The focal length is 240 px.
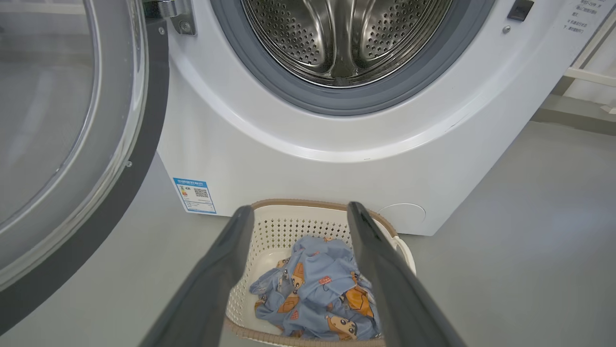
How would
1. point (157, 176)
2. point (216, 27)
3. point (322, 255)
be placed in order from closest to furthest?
point (216, 27) → point (322, 255) → point (157, 176)

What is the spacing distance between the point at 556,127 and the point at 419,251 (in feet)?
3.193

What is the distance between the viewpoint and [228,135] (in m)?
0.358

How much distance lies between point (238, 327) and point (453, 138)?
376mm

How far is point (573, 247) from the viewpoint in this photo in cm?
54.3

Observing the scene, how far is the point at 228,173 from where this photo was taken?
0.416m

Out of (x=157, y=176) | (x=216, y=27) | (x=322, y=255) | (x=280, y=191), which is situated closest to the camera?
(x=216, y=27)

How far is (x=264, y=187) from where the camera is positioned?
1.431ft

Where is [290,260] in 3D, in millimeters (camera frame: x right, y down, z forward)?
(-29, 157, 405)

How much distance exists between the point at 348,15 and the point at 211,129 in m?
0.239

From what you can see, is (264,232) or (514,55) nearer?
(514,55)

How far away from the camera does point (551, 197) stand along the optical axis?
0.657 metres

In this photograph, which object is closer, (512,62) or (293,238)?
(512,62)

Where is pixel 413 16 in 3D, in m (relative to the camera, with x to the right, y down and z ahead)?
(0.125, -0.180, 0.277)

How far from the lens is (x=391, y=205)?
1.500ft

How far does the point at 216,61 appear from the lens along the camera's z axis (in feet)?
0.959

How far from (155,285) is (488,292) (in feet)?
2.064

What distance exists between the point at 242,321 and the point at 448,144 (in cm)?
41.2

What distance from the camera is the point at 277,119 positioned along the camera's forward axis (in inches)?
13.88

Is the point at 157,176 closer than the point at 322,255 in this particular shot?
No

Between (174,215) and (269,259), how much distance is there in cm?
23.4

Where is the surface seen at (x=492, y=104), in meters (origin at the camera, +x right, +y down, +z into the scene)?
(0.236, -0.082, 0.301)

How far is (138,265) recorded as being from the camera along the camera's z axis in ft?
1.452
